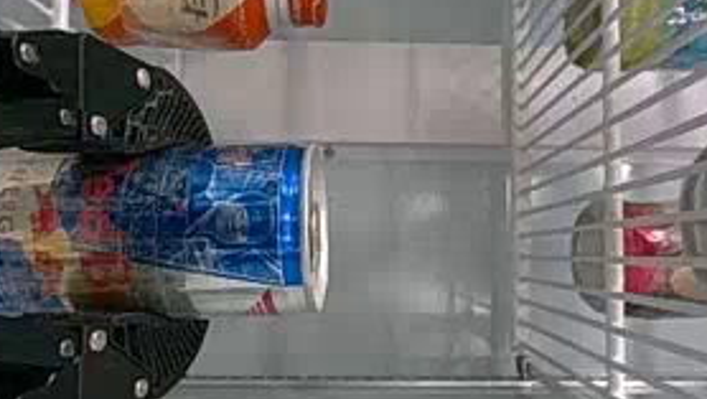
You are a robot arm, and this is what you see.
Identify whichever of the point at (176,189) and the point at (532,212) lies farther from the camera. The point at (532,212)
Identify whichever of the point at (659,26) and the point at (362,59) lies farther from the camera. The point at (362,59)
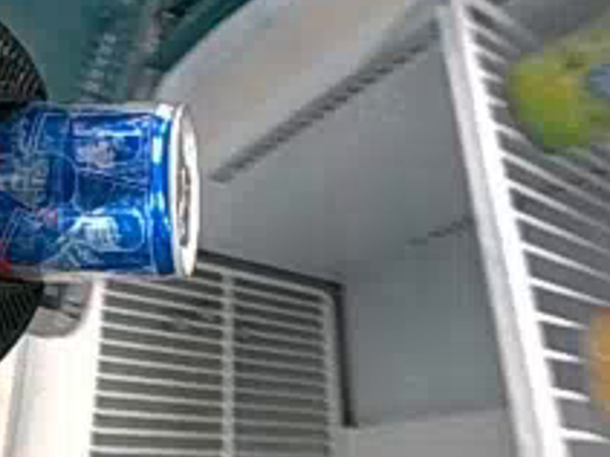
Identify whichever of the point at (469,209) and the point at (394,157) lies farther from the camera. The point at (469,209)
Identify whichever of the point at (435,160) and the point at (492,374) lies farther from the camera. The point at (492,374)
